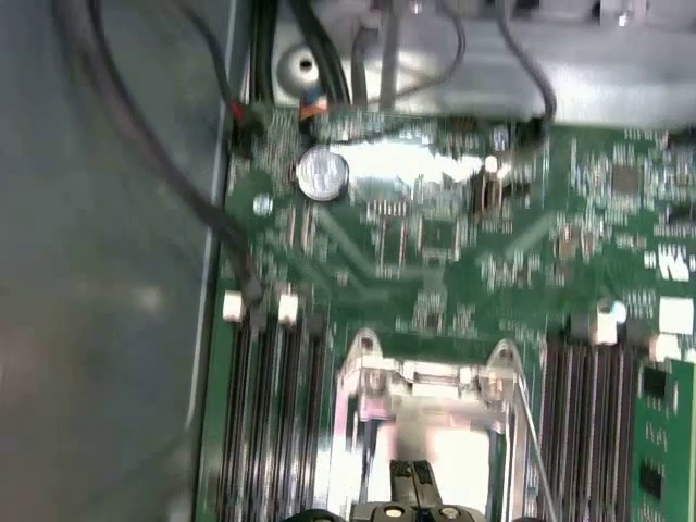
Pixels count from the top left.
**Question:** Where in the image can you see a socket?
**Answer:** 425,375

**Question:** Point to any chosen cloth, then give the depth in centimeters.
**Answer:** No chosen cloth in view, so I can't say.

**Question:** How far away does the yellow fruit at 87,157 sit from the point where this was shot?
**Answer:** I can't spot any yellow fruit.

